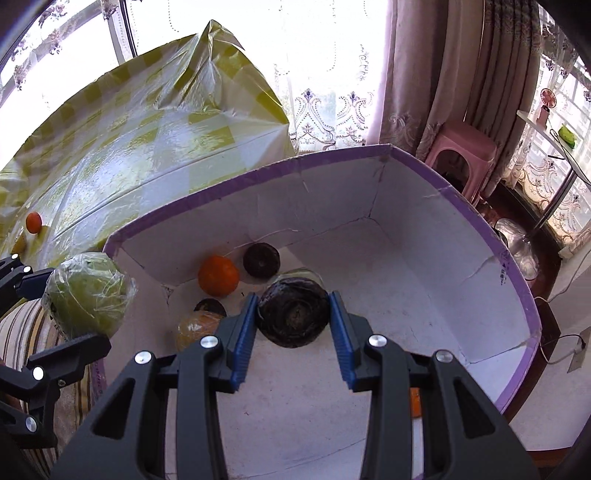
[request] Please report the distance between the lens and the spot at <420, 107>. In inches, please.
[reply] 28.3 inches
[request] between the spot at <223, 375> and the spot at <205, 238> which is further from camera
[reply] The spot at <205, 238>
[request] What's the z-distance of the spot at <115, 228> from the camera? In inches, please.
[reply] 6.8 inches
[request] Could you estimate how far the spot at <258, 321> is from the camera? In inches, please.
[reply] 4.3 inches
